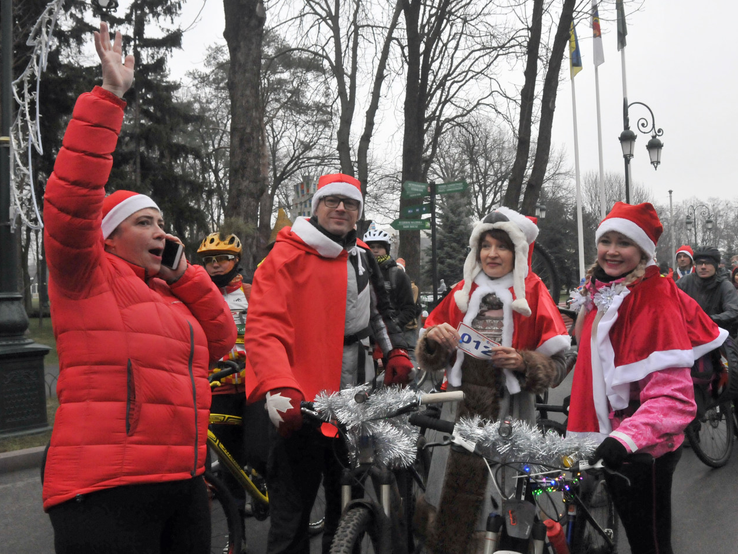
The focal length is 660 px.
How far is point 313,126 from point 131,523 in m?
25.2

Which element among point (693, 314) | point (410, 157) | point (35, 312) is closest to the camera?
point (693, 314)

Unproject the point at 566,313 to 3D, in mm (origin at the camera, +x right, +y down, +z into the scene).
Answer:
(1310, 244, 4373)

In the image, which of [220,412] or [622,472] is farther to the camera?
[220,412]

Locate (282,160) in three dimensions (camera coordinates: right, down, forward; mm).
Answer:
(-3900, -5246, 29801)

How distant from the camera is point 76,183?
1890 mm

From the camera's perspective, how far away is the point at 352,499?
2.80 meters

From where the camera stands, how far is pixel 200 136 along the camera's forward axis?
2974 centimetres

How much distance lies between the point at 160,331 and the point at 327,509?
1439mm

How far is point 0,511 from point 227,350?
3746 mm

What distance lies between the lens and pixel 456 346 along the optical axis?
319 cm

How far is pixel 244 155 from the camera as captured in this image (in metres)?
8.05

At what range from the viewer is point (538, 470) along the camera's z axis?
2.27 meters

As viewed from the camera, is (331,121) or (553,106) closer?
(553,106)

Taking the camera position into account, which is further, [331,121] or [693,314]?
[331,121]

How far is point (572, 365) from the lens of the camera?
340cm

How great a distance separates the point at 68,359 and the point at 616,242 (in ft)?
6.96

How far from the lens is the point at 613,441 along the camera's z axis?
7.03 feet

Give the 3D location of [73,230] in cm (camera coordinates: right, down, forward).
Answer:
(-84, -13, 189)

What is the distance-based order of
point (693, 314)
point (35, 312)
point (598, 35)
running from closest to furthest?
point (693, 314) < point (598, 35) < point (35, 312)

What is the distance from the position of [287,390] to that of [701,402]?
9.65 feet

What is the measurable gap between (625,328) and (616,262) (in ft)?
0.97

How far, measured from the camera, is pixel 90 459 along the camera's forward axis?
193 centimetres
